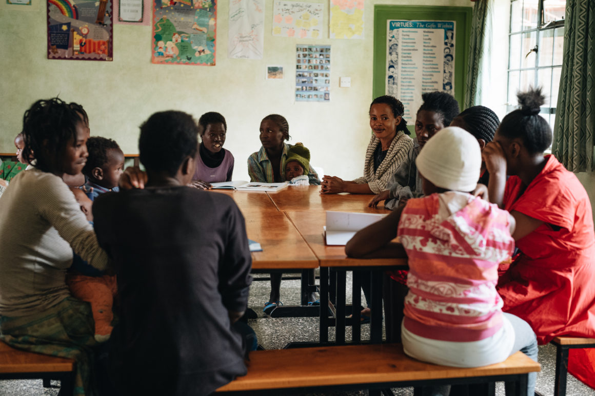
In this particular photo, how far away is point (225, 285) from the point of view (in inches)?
50.1

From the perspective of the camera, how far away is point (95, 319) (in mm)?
1485

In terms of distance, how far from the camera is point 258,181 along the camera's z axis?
3494 mm

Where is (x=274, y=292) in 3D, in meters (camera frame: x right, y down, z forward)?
(-0.14, 0.55, 3.12)

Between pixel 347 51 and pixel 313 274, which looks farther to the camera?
pixel 347 51

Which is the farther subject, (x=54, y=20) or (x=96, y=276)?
(x=54, y=20)

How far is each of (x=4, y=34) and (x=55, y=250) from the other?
3877mm

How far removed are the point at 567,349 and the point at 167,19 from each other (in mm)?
4146

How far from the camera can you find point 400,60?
5.02 meters

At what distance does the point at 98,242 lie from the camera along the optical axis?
4.09ft

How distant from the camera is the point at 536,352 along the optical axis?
1614 mm

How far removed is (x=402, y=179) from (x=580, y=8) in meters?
1.81

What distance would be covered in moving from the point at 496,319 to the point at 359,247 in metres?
0.39

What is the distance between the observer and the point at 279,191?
118 inches

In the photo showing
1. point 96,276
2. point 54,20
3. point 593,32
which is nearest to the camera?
point 96,276

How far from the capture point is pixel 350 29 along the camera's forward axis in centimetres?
492

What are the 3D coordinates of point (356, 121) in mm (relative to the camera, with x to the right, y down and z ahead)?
(560, -728, 5059)

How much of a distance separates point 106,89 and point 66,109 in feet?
11.4

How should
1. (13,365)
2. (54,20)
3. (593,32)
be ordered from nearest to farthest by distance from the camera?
(13,365)
(593,32)
(54,20)

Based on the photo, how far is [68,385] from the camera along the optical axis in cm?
137

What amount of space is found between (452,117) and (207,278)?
5.46ft

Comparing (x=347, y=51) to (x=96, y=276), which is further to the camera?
(x=347, y=51)

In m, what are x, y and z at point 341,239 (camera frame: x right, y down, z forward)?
(0.14, 0.13, 1.66)
